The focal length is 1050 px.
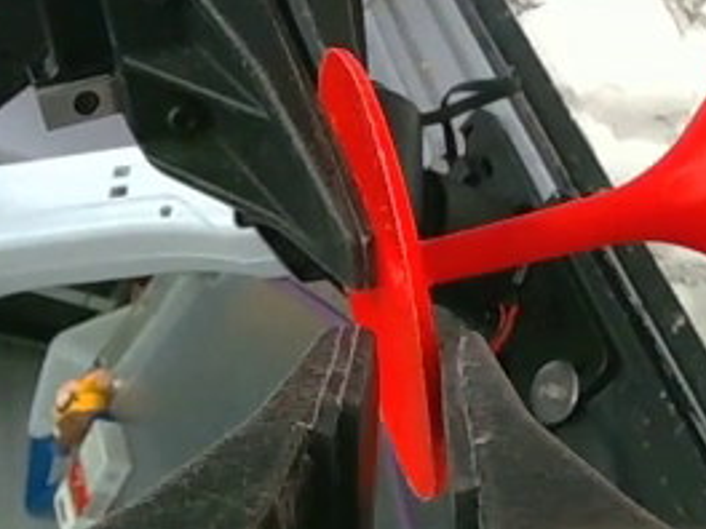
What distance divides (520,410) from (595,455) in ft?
1.218

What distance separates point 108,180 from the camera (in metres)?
0.484

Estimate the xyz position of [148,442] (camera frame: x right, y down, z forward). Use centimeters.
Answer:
(-16.1, 14.1, 86.2)

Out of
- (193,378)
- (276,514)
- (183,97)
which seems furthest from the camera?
(193,378)

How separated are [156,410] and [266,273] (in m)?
0.406

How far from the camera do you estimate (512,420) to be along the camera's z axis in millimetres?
104

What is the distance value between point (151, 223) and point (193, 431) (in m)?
0.362

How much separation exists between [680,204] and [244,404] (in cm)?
58.9

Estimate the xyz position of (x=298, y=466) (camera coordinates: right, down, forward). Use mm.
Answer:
(-5, 18, 94)

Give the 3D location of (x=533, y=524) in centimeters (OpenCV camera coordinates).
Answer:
(1.3, 1.9, 7.8)

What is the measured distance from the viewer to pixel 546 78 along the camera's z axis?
1.852 feet

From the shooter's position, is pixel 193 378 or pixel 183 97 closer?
pixel 183 97

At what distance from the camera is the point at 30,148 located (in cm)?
76.1

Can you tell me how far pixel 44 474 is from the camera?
2780 millimetres

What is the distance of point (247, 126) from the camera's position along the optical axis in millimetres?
217

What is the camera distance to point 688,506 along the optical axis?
411 millimetres

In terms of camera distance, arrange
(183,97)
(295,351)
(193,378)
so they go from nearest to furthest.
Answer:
(183,97) < (295,351) < (193,378)

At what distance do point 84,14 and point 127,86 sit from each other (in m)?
0.024

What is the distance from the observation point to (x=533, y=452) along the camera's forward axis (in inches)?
3.75

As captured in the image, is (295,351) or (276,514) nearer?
(276,514)

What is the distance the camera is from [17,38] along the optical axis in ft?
1.105

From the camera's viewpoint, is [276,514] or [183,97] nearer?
[276,514]

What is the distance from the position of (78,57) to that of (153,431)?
650mm
